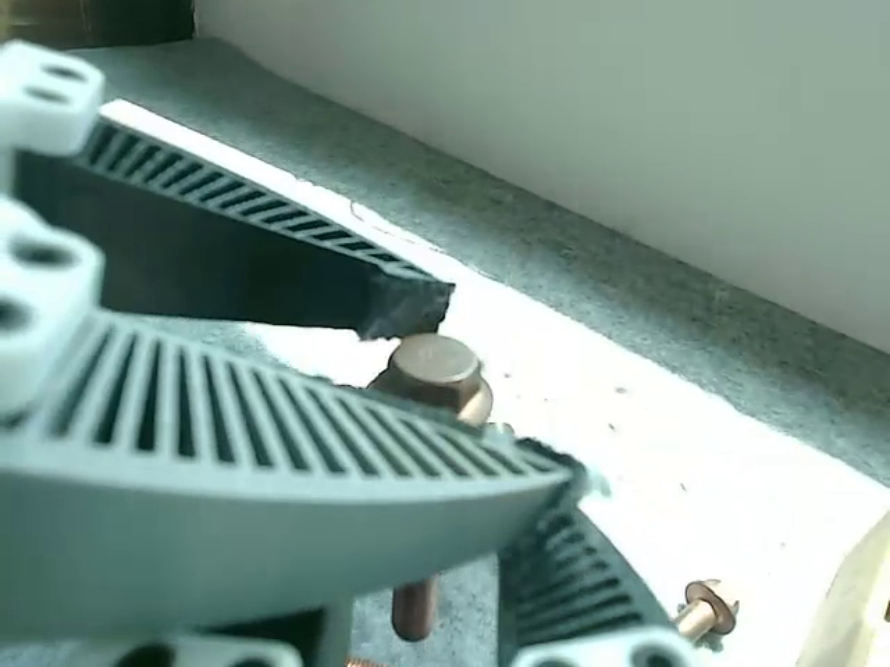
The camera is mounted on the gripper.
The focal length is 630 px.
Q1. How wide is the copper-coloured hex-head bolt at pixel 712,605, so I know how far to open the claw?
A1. Roughly 1.9 cm.

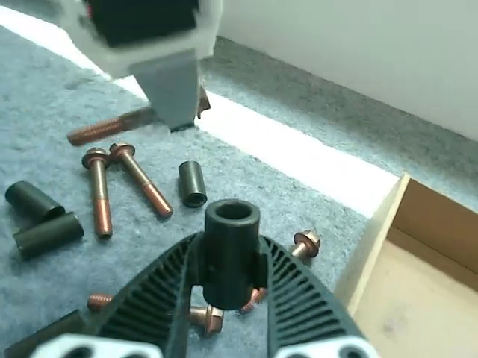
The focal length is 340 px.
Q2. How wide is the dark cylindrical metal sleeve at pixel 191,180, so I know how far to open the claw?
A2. Roughly 1.9 cm.

